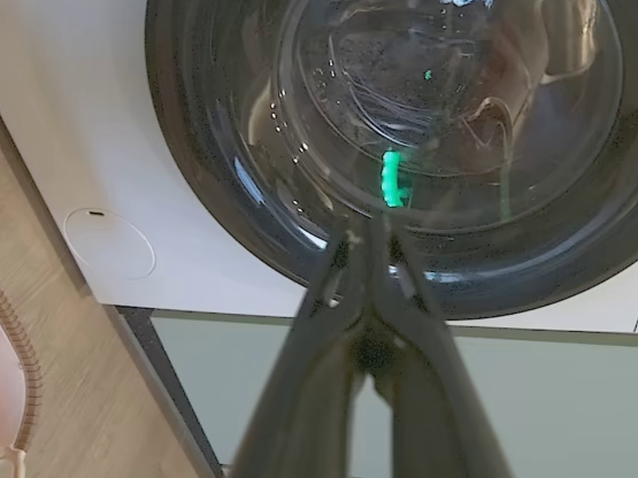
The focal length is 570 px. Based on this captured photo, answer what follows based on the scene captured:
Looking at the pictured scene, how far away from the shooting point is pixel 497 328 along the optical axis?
0.688 meters

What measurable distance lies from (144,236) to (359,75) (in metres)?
0.327

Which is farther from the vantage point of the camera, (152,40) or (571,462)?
(571,462)

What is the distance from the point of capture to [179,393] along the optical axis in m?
0.948

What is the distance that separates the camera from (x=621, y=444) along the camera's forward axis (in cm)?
83.7

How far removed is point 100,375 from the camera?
34.17 inches

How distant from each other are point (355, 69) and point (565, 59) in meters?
0.181

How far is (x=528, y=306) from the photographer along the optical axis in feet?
1.864

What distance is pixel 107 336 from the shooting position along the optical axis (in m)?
0.879

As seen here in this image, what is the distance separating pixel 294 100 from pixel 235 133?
0.203 ft

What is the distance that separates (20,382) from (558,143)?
1.641 feet

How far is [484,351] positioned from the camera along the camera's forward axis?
2.373ft

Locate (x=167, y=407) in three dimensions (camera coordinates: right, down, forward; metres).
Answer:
(-0.259, 0.288, 1.055)

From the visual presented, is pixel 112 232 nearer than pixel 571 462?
Yes

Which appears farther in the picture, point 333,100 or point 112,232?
point 112,232

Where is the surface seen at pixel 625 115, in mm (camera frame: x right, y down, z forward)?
(258, -102, 440)

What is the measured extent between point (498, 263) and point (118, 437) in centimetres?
66.6

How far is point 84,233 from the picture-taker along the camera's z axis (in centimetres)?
70.1

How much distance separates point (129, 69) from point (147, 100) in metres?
0.033

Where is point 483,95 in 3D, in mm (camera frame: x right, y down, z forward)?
(147, -127, 480)

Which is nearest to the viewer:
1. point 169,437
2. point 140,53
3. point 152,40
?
point 152,40

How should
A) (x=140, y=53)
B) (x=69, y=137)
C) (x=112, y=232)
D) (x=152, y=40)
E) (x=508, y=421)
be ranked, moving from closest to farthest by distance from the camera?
(x=152, y=40), (x=140, y=53), (x=69, y=137), (x=112, y=232), (x=508, y=421)

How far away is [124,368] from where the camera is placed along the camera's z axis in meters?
0.929
